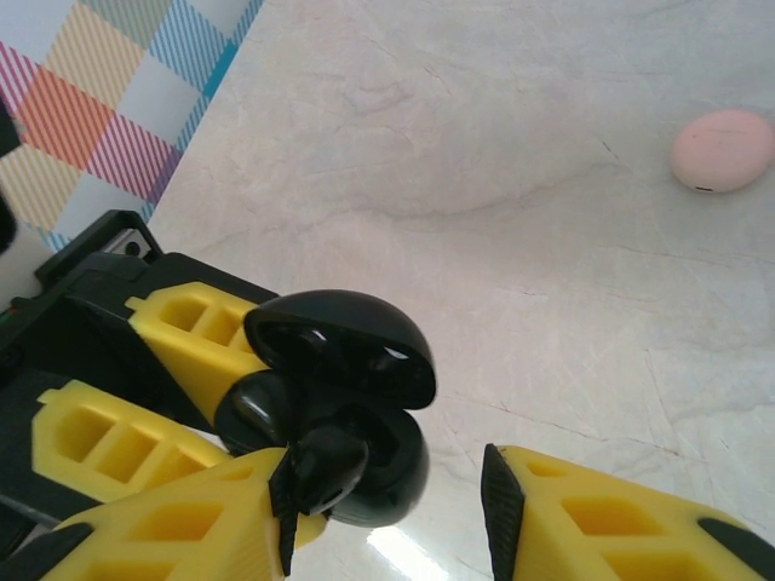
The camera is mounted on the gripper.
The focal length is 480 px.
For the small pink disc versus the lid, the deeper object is the small pink disc.
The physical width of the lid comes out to 0.02 m.
